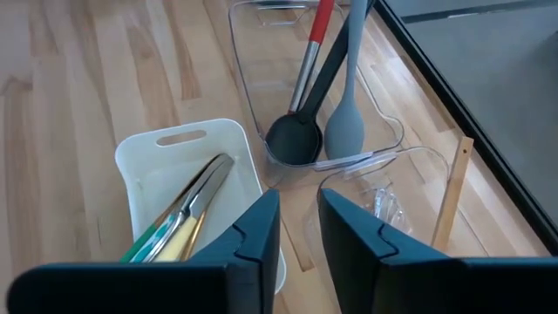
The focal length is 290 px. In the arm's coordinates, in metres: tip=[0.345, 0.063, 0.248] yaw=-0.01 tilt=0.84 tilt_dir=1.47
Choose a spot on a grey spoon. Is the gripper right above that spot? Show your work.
Grey spoon: at (348, 131)
Where the gripper would land: (264, 269)
Gap right in the picture ≈ 0.109 m
Gap up in the picture ≈ 0.176 m
Picture right, in the arm's axes = (cos(yaw), sin(yaw)) = (cos(-0.01), sin(-0.01)) = (1.000, -0.010)
Picture up, in the arm's axes = (-sin(yaw), cos(yaw)) = (0.010, 1.000)
Move = gap right · picture right + gap up · picture up = 0.109 · (1.000, -0.010) + 0.176 · (0.010, 1.000) = (0.111, 0.175) m
Goal = tip + move = (0.345, 0.063) + (0.111, 0.175) = (0.456, 0.238) m
Distance to move = √(0.111² + 0.175²) = 0.207 m
Lined up (within 0.02 m)? 0.207 ≥ 0.02, so no
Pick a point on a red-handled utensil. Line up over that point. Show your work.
Red-handled utensil: at (316, 36)
Where the gripper would land: (264, 269)
Gap right in the picture ≈ 0.060 m
Gap up in the picture ≈ 0.299 m
Picture right, in the arm's axes = (cos(yaw), sin(yaw)) = (cos(-0.01), sin(-0.01)) = (1.000, -0.010)
Picture up, in the arm's axes = (-sin(yaw), cos(yaw)) = (0.010, 1.000)
Move = gap right · picture right + gap up · picture up = 0.060 · (1.000, -0.010) + 0.299 · (0.010, 1.000) = (0.063, 0.298) m
Goal = tip + move = (0.345, 0.063) + (0.063, 0.298) = (0.408, 0.361) m
Distance to move = √(0.063² + 0.298²) = 0.305 m
Lined up to begin with (within 0.02 m)? 0.305 ≥ 0.02, so no
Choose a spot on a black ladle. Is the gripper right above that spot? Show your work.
Black ladle: at (296, 140)
Where the gripper would land: (264, 269)
Gap right in the picture ≈ 0.035 m
Gap up in the picture ≈ 0.157 m
Picture right, in the arm's axes = (cos(yaw), sin(yaw)) = (cos(-0.01), sin(-0.01)) = (1.000, -0.010)
Picture up, in the arm's axes = (-sin(yaw), cos(yaw)) = (0.010, 1.000)
Move = gap right · picture right + gap up · picture up = 0.035 · (1.000, -0.010) + 0.157 · (0.010, 1.000) = (0.037, 0.157) m
Goal = tip + move = (0.345, 0.063) + (0.037, 0.157) = (0.382, 0.220) m
Distance to move = √(0.037² + 0.157²) = 0.161 m
Lined up (within 0.02 m)? 0.161 ≥ 0.02, so no
